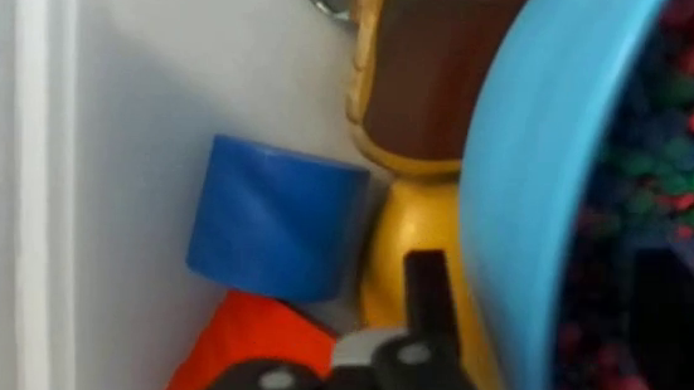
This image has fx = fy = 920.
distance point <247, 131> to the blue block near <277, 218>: 24 mm
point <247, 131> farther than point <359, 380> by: 77 mm
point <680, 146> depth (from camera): 187 mm
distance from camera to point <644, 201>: 188 mm
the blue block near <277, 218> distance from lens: 193 mm
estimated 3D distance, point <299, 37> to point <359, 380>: 99 mm
